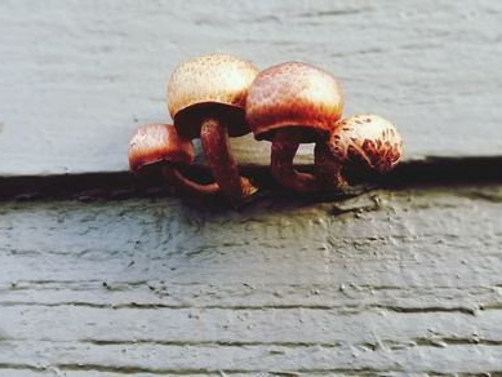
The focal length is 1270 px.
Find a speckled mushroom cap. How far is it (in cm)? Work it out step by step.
Pixel: (294, 101)
Edges: (247, 103), (342, 100)
Apparent size = sqrt((342 - 247)^2 + (103 - 100)^2) = 95 px
Actual size: about 1.9 cm
Distance from the camera = focal length * actual size / apparent size = 1270 * 1.9 / 95 = 25.4 cm
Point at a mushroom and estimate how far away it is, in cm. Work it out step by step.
Pixel: (213, 112)
Edges: (203, 57), (231, 202)
Apparent size = sqrt((231 - 203)^2 + (202 - 57)^2) = 148 px
Actual size: about 3.0 cm
Distance from the camera = focal length * actual size / apparent size = 1270 * 3.0 / 148 = 25.7 cm
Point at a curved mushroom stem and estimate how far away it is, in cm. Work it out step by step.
Pixel: (223, 162)
Edges: (205, 119), (240, 202)
Apparent size = sqrt((240 - 205)^2 + (202 - 119)^2) = 90 px
Actual size: about 1.9 cm
Distance from the camera = focal length * actual size / apparent size = 1270 * 1.9 / 90 = 26.8 cm
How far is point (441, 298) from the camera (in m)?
0.267
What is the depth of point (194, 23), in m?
0.296
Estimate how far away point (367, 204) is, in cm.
27.7
